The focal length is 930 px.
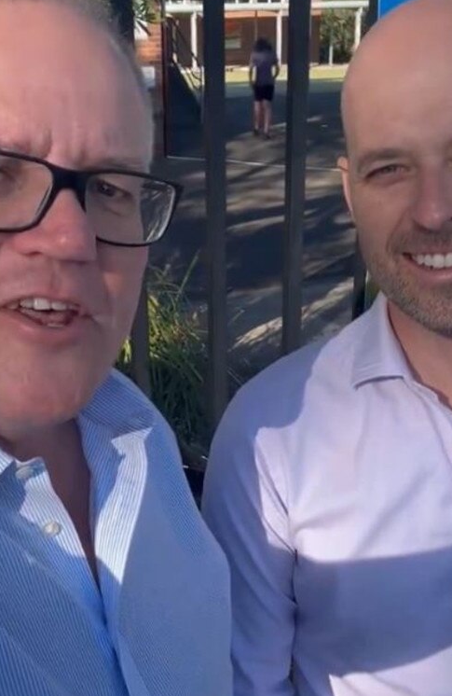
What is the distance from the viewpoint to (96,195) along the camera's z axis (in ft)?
3.83

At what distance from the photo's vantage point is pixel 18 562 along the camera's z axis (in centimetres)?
108

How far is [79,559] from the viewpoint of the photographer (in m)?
1.16

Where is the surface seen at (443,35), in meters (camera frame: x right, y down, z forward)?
(0.39, -0.57, 1.67)

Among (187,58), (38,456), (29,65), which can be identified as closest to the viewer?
(29,65)

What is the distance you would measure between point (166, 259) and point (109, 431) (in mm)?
5157

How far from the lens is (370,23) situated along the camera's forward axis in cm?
262

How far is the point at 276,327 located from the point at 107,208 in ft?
16.8

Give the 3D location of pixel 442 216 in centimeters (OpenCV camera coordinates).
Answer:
(38, -23, 163)

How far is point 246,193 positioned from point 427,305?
438 inches

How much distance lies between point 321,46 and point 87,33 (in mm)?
30822

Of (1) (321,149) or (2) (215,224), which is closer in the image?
(2) (215,224)

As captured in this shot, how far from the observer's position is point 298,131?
8.82 ft

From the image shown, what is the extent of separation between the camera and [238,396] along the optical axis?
5.89 feet

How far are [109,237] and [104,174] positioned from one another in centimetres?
8

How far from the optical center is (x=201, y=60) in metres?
2.55

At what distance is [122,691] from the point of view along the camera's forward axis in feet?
3.76

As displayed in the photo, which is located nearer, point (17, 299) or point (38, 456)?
point (17, 299)

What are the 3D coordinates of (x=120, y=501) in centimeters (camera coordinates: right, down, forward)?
(-15, 21, 130)

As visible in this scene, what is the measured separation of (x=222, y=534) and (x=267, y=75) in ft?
52.5

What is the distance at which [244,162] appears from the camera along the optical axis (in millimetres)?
15414

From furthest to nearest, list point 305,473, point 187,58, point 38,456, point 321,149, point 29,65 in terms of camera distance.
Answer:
1. point 321,149
2. point 187,58
3. point 305,473
4. point 38,456
5. point 29,65

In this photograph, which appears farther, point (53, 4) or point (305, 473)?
point (305, 473)
